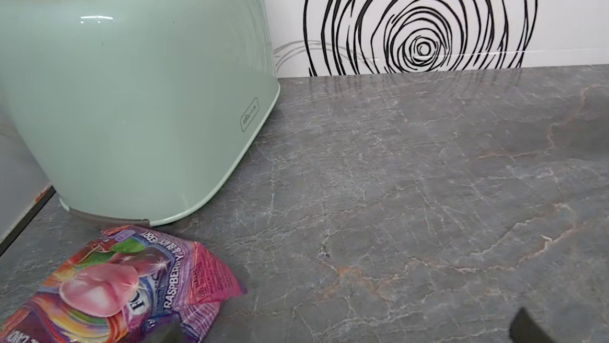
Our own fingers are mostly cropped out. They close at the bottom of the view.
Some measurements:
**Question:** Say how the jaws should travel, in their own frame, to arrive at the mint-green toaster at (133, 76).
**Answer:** left: 125 mm, up: 25 mm, forward: 139 mm

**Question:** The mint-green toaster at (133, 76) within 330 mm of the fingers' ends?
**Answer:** yes

